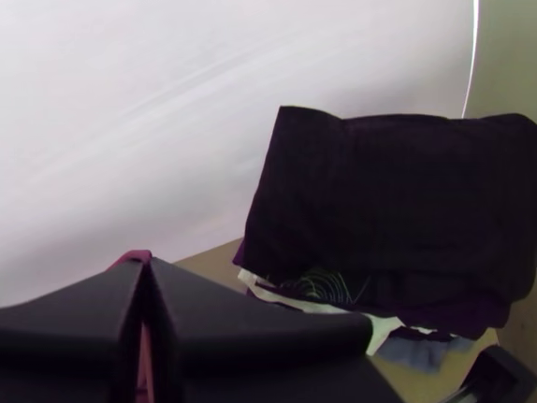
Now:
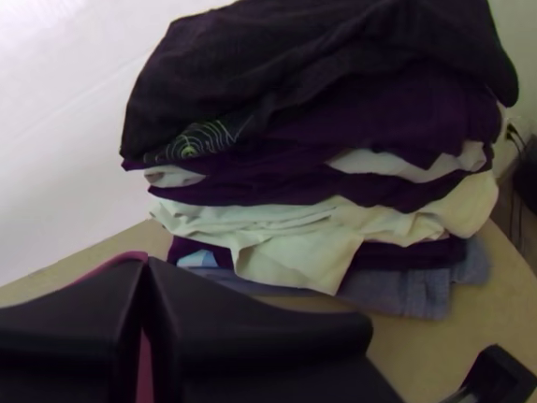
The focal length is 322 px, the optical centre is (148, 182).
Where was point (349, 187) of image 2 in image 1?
[406, 316]
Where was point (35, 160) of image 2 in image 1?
[101, 195]
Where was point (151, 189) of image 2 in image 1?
[257, 284]
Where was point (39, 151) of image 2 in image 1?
[107, 189]
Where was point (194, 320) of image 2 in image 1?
on the gripper
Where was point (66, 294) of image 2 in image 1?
on the gripper
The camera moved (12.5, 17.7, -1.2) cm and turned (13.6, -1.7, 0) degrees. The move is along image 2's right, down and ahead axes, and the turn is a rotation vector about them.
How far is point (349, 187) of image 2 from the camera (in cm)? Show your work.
Same point in image 1: (406, 316)
Lens distortion: too large to triangulate
Estimated depth: about 18.8 cm
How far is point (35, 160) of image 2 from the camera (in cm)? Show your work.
Same point in image 1: (101, 195)
Lens distortion: too large to triangulate
Estimated depth: about 50.4 cm
